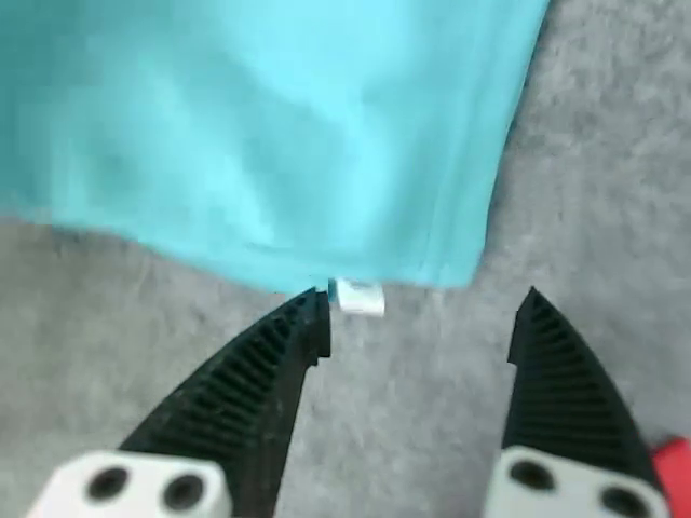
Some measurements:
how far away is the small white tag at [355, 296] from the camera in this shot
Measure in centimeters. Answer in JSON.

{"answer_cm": 17.7}

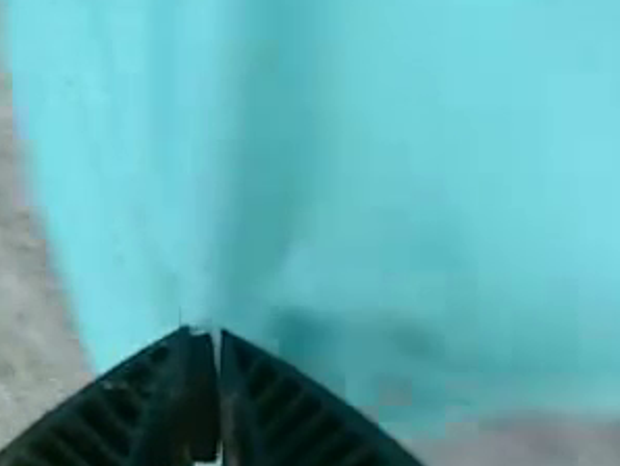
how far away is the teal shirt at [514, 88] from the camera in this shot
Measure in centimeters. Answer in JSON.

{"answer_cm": 12.4}

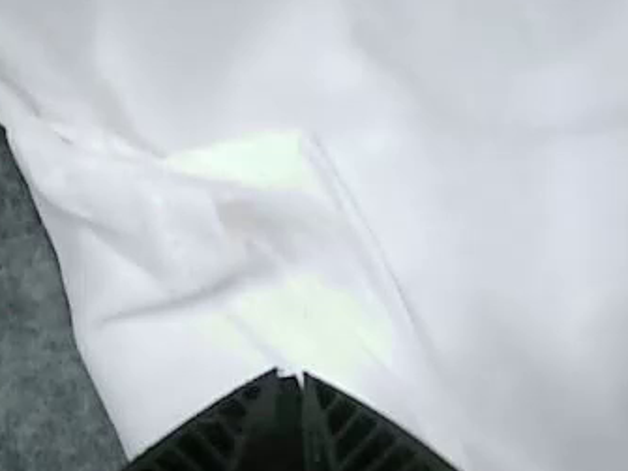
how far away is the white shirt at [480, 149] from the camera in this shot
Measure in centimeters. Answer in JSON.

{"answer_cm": 18.8}

